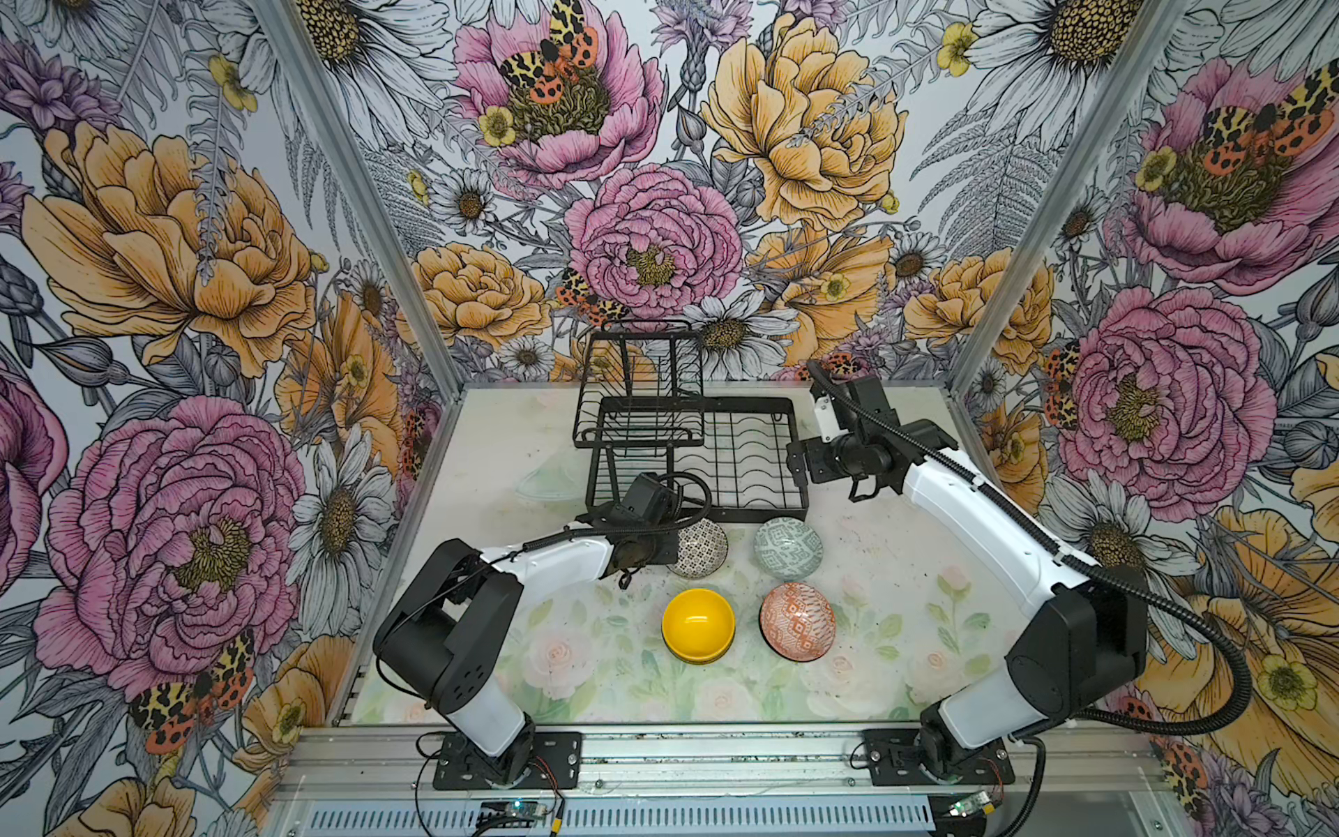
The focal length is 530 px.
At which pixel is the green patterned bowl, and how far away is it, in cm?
(789, 549), 95.8 cm
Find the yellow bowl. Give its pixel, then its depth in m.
(701, 629), 0.832 m
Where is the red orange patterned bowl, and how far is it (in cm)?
(797, 621), 86.4 cm
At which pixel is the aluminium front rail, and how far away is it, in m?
(617, 770), 0.748 m
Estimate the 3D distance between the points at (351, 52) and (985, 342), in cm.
125.4
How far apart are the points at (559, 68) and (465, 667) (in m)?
0.822
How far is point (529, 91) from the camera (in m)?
0.815
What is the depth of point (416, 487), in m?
1.117
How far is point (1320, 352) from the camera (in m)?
0.565
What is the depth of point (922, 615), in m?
0.896
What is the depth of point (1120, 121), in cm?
81.2
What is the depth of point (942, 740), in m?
0.663
